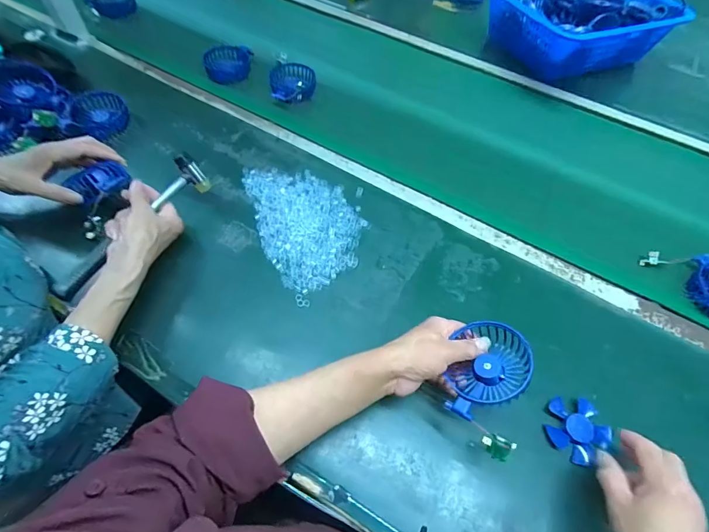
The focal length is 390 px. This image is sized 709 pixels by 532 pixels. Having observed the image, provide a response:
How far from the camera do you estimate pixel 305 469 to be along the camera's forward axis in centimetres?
40.9

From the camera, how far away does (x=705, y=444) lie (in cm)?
44.7

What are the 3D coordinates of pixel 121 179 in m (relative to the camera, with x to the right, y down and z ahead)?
(-0.313, -0.116, 0.520)

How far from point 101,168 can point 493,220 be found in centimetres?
73.0

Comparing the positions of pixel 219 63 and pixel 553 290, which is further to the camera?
pixel 219 63

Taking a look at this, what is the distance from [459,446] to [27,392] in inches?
16.97

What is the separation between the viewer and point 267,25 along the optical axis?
855mm

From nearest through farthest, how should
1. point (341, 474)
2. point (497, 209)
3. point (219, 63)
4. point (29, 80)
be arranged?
point (341, 474)
point (29, 80)
point (219, 63)
point (497, 209)

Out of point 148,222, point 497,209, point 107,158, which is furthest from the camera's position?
point 497,209

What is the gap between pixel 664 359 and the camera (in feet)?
1.62

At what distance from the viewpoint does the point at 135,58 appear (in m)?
0.77

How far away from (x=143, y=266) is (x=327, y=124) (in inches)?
18.85

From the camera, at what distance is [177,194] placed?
534 millimetres

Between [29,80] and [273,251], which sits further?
[29,80]

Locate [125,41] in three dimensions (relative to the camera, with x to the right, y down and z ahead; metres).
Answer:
(-0.470, -0.459, 0.791)

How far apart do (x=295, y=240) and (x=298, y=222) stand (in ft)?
0.10

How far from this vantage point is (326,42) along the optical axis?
845 millimetres

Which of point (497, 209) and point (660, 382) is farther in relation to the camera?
point (497, 209)

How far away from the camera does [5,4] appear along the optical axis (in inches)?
31.19

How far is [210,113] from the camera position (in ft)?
2.23

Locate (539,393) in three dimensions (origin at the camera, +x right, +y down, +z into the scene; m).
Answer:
(0.223, 0.153, 0.464)

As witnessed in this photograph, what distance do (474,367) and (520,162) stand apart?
1.854 feet

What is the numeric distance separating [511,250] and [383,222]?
0.635ft
